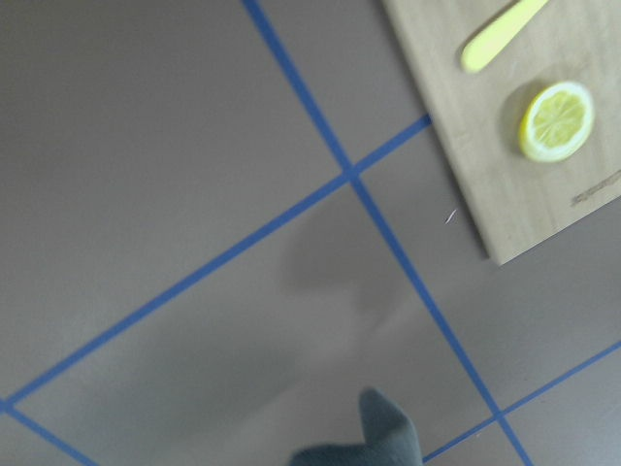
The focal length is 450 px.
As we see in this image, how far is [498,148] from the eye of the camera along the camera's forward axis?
1.294ft

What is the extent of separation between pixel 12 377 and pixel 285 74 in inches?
14.64

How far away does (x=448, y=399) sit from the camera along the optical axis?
54.4 cm

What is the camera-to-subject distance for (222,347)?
44.9cm

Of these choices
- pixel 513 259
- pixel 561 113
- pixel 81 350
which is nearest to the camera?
pixel 561 113

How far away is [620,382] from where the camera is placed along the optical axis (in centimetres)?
59.4

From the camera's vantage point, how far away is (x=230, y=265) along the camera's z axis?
16.22 inches

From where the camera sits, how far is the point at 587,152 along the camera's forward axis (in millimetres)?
413

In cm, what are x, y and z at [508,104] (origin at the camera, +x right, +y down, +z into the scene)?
(16.6, -11.0, 37.8)

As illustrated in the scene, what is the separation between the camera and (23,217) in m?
0.360

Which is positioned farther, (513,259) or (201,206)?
(513,259)

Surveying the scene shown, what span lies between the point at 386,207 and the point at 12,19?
0.318 meters

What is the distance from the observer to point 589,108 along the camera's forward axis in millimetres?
372

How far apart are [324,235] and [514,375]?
0.318 m

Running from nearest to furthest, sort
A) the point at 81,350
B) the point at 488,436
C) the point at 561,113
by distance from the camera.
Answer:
the point at 561,113, the point at 81,350, the point at 488,436

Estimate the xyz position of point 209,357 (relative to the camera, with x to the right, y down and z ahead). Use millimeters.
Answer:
(-102, 122, 452)

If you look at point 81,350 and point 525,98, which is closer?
point 525,98

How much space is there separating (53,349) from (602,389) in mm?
654

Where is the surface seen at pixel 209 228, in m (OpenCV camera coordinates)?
(-0.089, -0.006, 0.393)

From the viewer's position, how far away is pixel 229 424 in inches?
19.46

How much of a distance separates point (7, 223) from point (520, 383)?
57.2cm

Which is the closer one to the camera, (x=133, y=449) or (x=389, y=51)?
(x=389, y=51)

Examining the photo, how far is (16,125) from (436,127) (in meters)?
0.328
